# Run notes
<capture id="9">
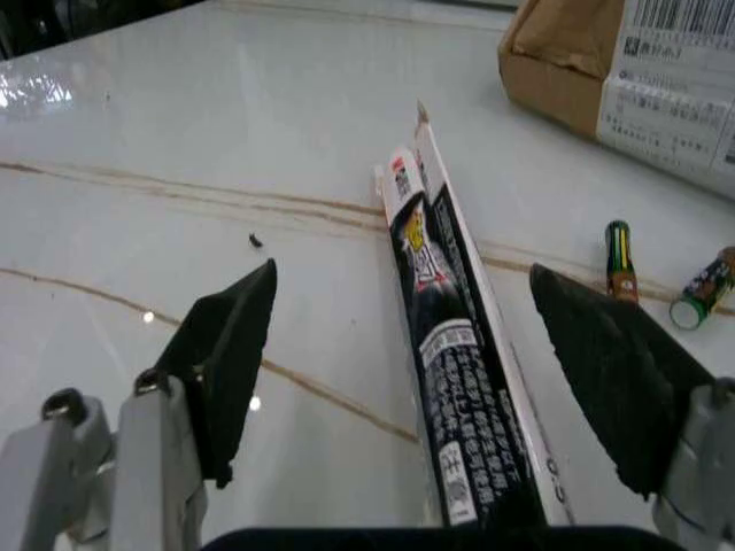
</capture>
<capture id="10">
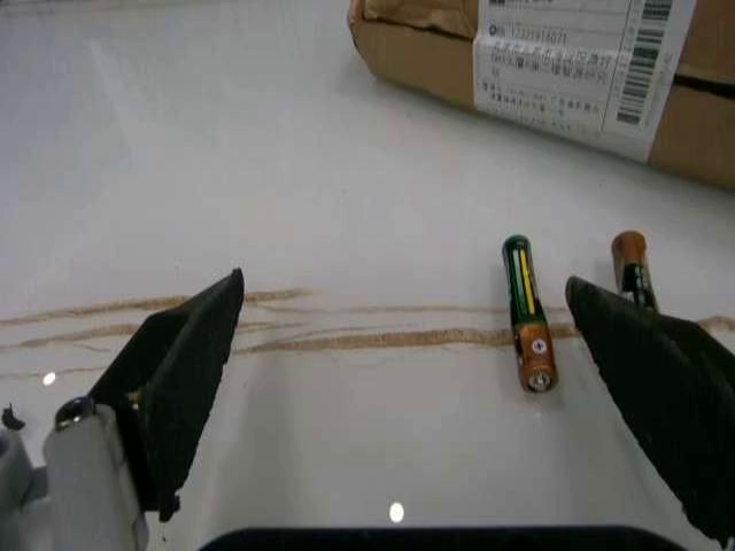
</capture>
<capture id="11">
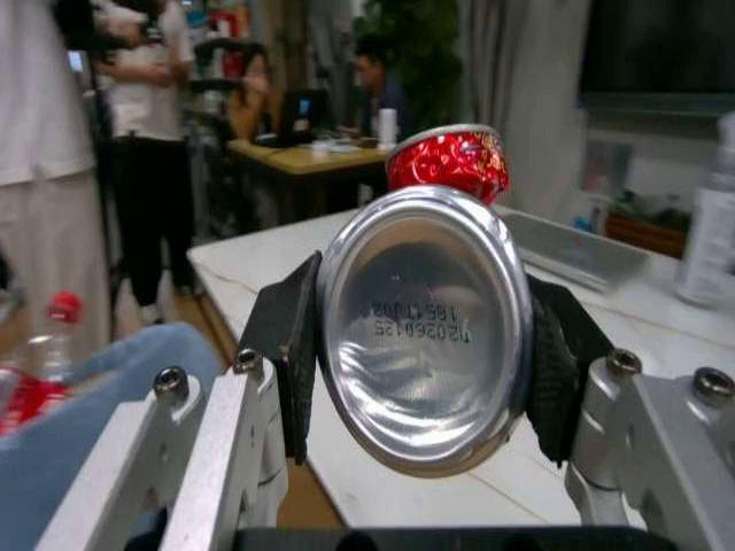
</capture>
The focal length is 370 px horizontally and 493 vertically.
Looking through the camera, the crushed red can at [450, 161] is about 0.143m away.
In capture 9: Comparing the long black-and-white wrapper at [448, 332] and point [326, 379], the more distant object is point [326, 379].
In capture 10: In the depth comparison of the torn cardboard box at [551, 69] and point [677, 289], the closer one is point [677, 289].
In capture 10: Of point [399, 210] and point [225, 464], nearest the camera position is point [225, 464].
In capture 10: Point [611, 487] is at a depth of 0.093m.
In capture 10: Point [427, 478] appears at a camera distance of 0.099m.
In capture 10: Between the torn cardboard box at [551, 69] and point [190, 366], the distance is 0.155m.
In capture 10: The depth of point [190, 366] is 0.085m.
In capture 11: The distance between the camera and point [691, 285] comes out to 0.572m.
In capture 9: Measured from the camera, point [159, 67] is 0.389m away.
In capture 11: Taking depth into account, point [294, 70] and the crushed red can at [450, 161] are 4.160m apart.
